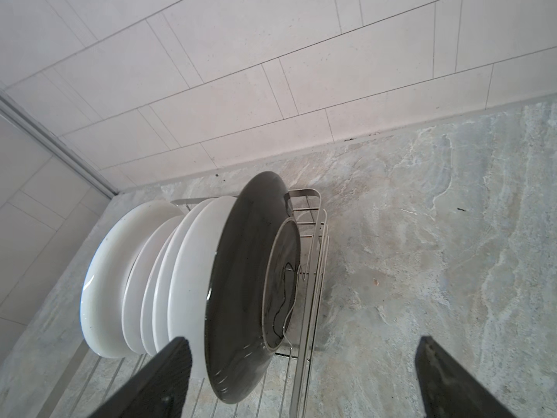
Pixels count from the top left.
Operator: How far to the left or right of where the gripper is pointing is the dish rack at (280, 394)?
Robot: Left by 2.5 cm.
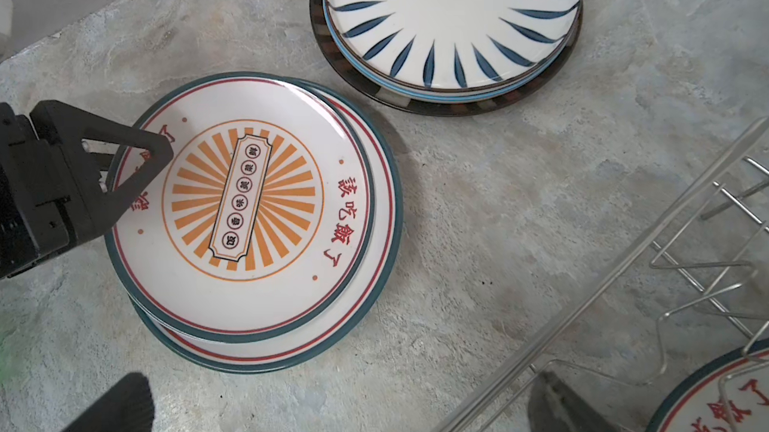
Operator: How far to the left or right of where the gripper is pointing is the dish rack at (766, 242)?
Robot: Right by 29.2 cm.
